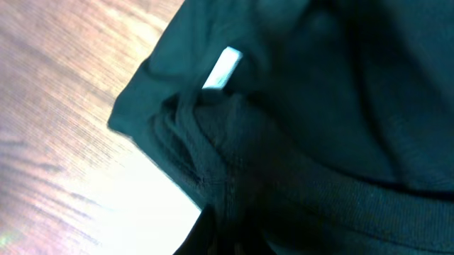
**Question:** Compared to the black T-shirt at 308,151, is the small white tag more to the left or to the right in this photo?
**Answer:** left

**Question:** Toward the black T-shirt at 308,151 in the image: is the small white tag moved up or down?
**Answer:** down

